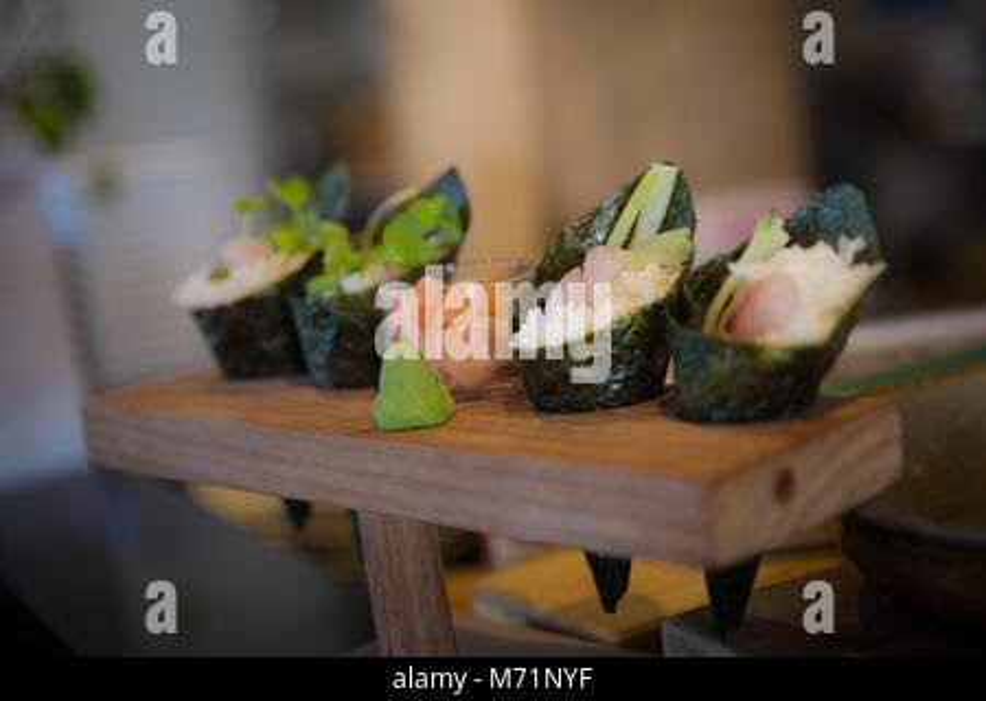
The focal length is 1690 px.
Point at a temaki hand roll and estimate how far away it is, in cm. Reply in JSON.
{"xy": [627, 301], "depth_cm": 48.0}
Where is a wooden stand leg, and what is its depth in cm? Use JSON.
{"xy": [406, 588], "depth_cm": 50.5}
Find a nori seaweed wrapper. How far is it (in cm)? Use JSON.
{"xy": [625, 331], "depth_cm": 47.8}
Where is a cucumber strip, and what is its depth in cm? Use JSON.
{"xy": [750, 255], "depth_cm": 48.0}
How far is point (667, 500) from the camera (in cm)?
41.8
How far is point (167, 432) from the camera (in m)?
0.565
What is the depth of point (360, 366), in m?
0.564
